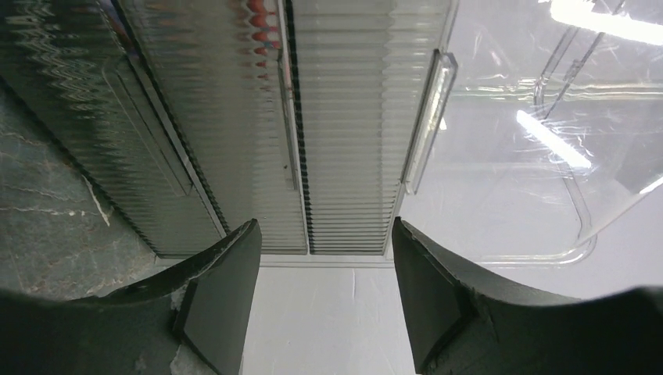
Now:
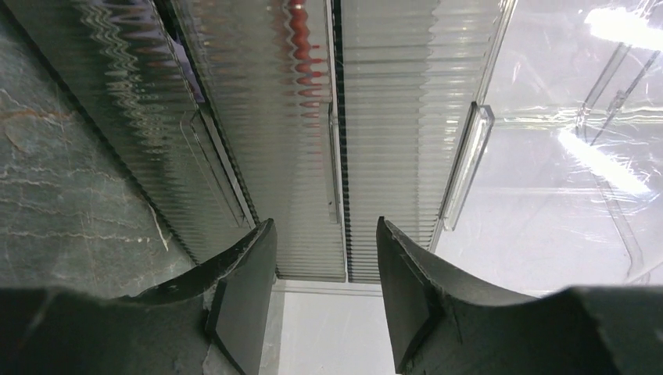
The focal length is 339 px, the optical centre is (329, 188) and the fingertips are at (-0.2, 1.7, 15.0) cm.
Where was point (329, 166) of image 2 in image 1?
[283, 124]
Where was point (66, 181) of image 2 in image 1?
out of view
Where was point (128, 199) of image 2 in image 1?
[53, 166]
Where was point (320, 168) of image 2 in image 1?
[274, 128]
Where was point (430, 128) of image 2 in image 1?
[394, 80]
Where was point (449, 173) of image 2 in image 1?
[412, 131]
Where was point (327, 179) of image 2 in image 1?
[282, 140]
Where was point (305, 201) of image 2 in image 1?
[259, 167]
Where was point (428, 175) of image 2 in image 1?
[391, 134]
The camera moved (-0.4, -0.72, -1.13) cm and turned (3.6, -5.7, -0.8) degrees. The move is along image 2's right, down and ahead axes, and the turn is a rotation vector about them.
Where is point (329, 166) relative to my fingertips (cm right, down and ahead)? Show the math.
Match in image 1: (283, 124)
Lens distortion: small
With the camera's turn undone = (283, 124) rotated by (-3.6, 5.7, 0.8) degrees = (318, 146)
Parallax in y = 146 − 166 = -20 px
Pixels from centre = 146 − 188 = -42 px
Depth = (focal length × move down − pixels from centre × move ahead) / parallax = (339 × (-0.72) − (-42) × (-1.13)) / (-20) = (-244.08 − 47.46) / (-20) = -291.54 / (-20) = 14.6 cm
Right of the camera = (x − centre x) × depth / focal length = (329 − 329) × 14.6 / 339 = 0.0 cm
Down from the camera = (y − centre y) × depth / focal length = (166 − 188) × 14.6 / 339 = -0.9 cm
Offset = (right, down, depth) − fingertips = (0.0, -0.9, 14.6) − (-0.2, 1.7, 15.0) = (0.2, -2.6, -0.4) cm
Between the fingers? no
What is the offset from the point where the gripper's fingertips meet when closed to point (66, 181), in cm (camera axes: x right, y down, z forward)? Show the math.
Match in image 1: out of view, so can't triangulate
Depth by eye ≈ 13.5 cm
Right of the camera = (x − centre x) × depth / focal length = (66 − 329) × 13.5 / 339 = -10.5 cm
Down from the camera = (y − centre y) × depth / focal length = (181 − 188) × 13.5 / 339 = -0.3 cm
Offset = (right, down, depth) − fingertips = (-10.5, -0.3, 13.5) − (-0.2, 1.7, 15.0) = (-10.3, -2.0, -1.5) cm
Between the fingers? no
